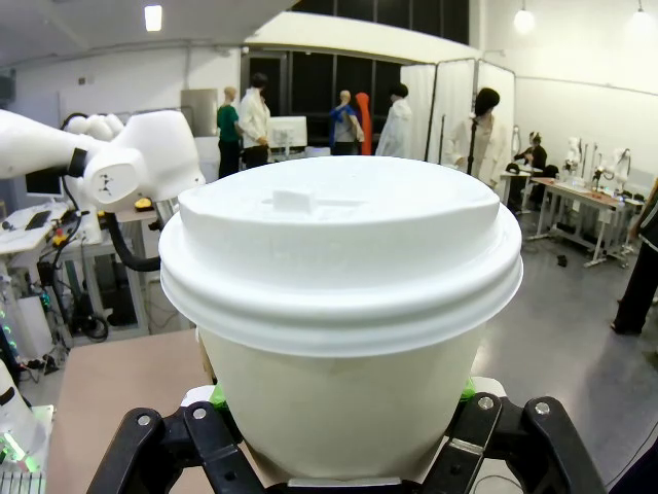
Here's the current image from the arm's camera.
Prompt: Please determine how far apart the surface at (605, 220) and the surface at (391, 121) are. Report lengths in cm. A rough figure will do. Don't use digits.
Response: three hundred seventeen centimetres

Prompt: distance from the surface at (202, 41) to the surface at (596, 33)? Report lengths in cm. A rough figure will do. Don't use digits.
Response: six hundred ninety-seven centimetres

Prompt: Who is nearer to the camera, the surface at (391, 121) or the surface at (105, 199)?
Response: the surface at (105, 199)

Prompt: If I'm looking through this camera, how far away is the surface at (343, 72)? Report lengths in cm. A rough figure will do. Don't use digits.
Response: six hundred sixty-two centimetres

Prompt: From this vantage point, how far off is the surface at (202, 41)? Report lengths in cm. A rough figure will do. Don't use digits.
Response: five hundred nineteen centimetres

